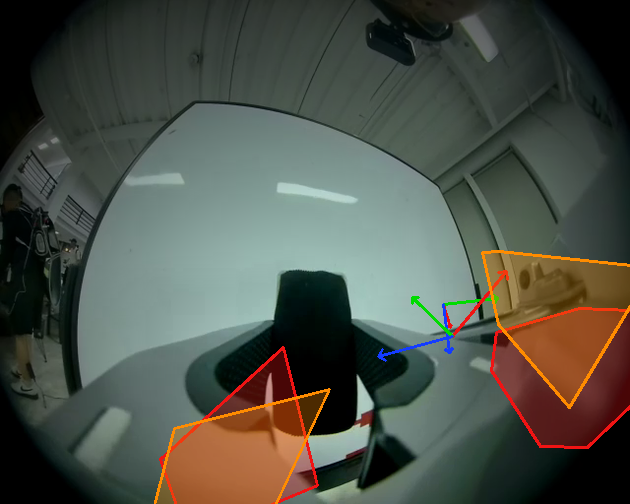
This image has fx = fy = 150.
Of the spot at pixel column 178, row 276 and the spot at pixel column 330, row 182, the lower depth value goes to the spot at pixel column 178, row 276.
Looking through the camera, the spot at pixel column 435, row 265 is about 0.355 m away.
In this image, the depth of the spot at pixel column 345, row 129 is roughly 1.299 m.
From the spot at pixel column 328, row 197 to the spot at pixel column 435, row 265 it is 0.355 m.
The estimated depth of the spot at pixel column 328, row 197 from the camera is 0.288 m.
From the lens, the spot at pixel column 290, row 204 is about 0.250 m away.
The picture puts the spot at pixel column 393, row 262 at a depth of 0.292 m.
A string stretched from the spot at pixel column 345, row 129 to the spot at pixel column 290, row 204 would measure 1.644 m.
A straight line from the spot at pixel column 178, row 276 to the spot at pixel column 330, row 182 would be 0.319 m long.
